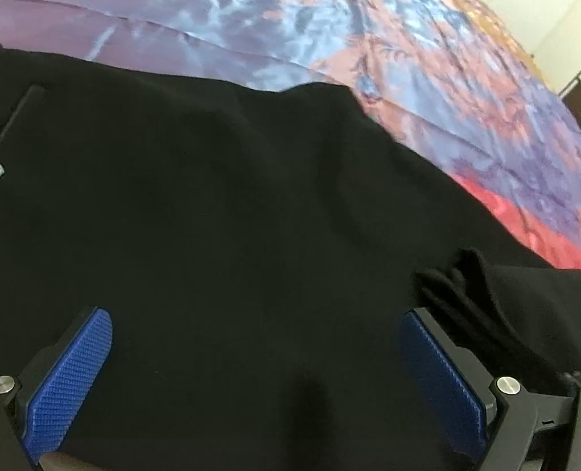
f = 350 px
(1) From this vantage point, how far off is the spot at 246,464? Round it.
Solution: The depth is 11 centimetres.
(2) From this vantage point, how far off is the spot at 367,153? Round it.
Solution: The depth is 20 centimetres.
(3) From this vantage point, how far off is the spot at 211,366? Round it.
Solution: The depth is 12 centimetres.
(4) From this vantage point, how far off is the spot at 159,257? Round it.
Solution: The depth is 13 centimetres.
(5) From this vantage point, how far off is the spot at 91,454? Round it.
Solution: The depth is 9 centimetres.
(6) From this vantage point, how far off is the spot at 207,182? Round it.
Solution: The depth is 15 centimetres.
